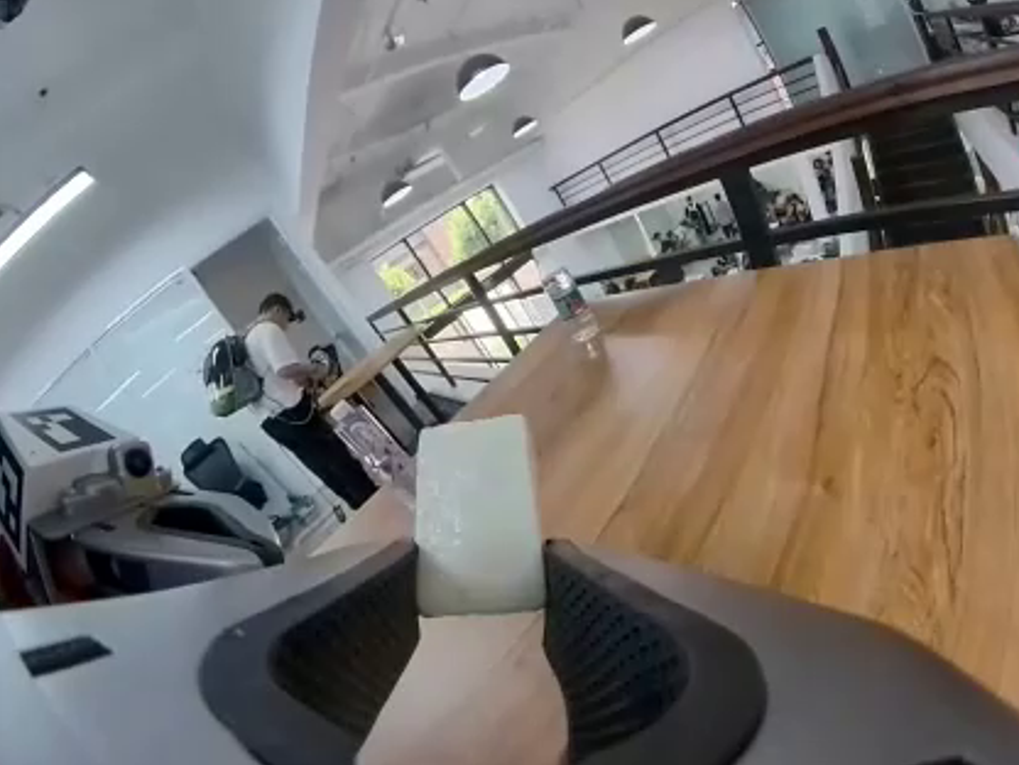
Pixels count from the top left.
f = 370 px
Input: Please, the length of the block at (476,486)?
Options: 0.007 meters | 0.014 meters | 0.028 meters | 0.058 meters
Output: 0.058 meters
Input: width of the block at (476,486)?
Options: 0.075 meters | 0.036 meters | 0.017 meters
Output: 0.036 meters
Input: Along the viewing direction, how far away is the block at (476,486)?
Options: 0.064 meters | 0.106 meters
Output: 0.106 meters
